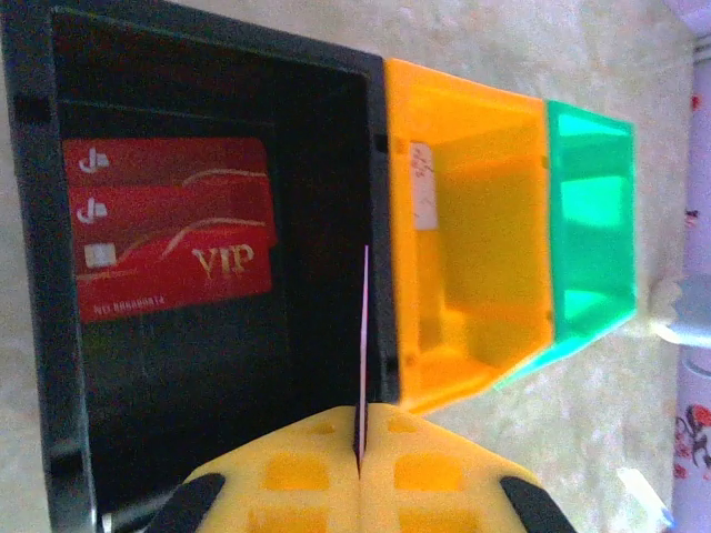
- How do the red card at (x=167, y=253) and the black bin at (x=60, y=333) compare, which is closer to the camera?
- the black bin
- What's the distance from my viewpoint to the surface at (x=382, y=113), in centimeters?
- 17.1 cm
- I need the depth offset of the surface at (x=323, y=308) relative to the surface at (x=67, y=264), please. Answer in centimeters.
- 9.4 cm
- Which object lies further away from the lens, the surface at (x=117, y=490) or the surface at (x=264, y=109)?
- the surface at (x=264, y=109)
